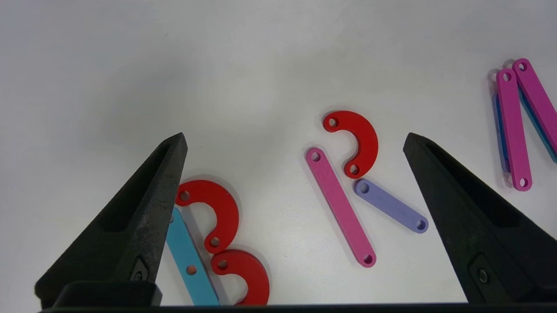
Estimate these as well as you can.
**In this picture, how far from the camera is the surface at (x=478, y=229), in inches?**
3.0

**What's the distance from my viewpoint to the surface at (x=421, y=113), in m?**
0.291

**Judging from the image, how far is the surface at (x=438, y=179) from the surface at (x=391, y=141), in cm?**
20.1

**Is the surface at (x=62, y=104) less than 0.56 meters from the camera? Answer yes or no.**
yes

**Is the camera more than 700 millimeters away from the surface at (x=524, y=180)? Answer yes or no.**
no

